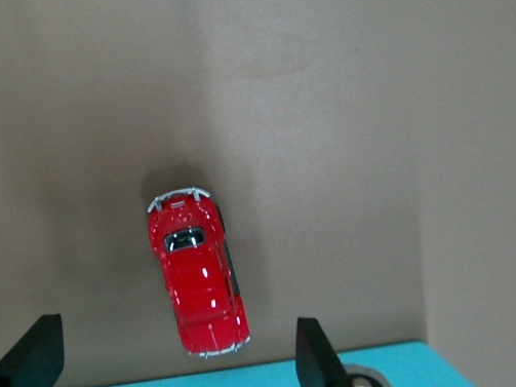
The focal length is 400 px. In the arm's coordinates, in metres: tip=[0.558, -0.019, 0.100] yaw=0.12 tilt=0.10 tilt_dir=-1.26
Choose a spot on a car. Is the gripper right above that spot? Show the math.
Car: at (185, 222)
Spot straight below the gripper: (187, 261)
Error right in the image ≈ -0.001 m
Error up in the image ≈ 0.020 m
Image right, in the arm's axes = (cos(yaw), sin(yaw)) = (cos(0.12), sin(0.12)) = (0.993, 0.120)
Image up, in the arm's axes = (-sin(yaw), cos(yaw)) = (-0.120, 0.993)
Move = error right × image right + error up × image up = -0.001 × (0.993, 0.120) + 0.020 × (-0.120, 0.993) = (-0.003, 0.020) m
New position = tip + move = (0.558, -0.019) + (-0.003, 0.020) = (0.555, 0.001) m
Distance to move = √((-0.003)² + 0.020²) = 0.02022 m
Lined up (within 0.02 m)? 0.02022 ≥ 0.02, so no
